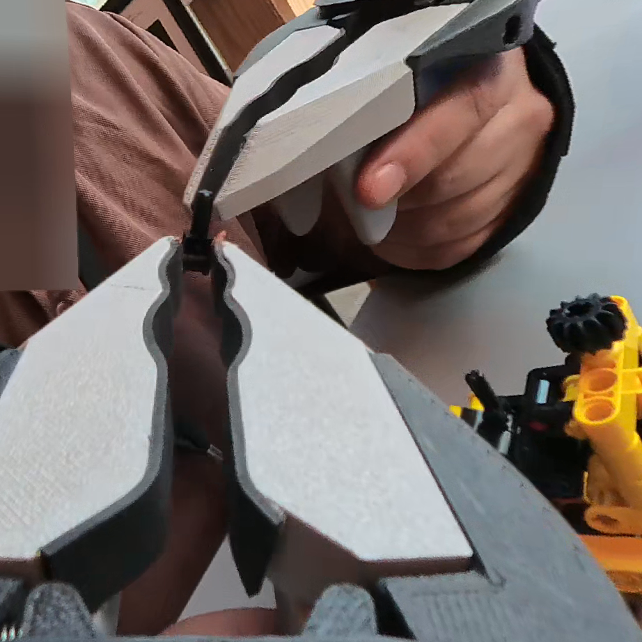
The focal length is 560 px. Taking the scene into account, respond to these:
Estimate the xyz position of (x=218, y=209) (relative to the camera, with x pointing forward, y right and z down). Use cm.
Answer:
(14.1, -2.8, -2.9)

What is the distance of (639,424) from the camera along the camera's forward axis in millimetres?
130

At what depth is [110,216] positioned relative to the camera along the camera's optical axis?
301 mm

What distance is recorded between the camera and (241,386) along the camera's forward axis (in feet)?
0.290

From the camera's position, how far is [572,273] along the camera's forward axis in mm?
274

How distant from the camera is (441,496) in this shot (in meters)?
0.078

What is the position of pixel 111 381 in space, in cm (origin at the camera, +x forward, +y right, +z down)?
(8.4, -3.4, 1.0)

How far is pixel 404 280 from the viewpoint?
1.136 feet

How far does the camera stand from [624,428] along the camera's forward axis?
0.395 feet

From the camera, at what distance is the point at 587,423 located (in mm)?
121

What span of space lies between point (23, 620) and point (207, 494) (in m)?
0.269

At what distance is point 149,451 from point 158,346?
0.096 feet

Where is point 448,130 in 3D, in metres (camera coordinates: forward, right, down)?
(0.193, 0.037, -0.062)

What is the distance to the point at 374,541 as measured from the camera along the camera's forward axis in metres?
0.070
